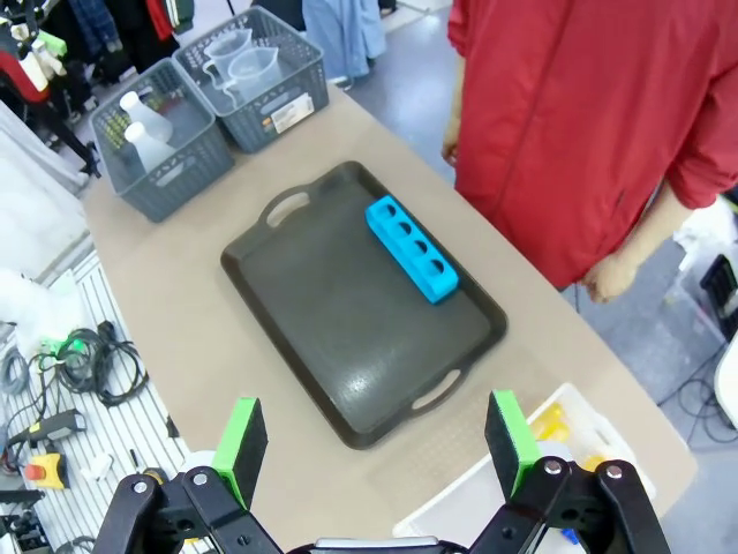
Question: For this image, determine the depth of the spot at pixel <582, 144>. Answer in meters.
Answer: 0.460 meters

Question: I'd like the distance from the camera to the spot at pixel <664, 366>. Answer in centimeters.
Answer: 134.7 centimeters

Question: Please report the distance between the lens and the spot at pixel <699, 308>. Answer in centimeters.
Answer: 125.4 centimeters

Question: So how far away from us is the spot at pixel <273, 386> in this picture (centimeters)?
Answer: 60.2 centimeters

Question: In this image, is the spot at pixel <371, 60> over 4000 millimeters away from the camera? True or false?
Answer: false

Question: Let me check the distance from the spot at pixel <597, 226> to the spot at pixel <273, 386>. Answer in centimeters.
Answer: 53.0 centimeters

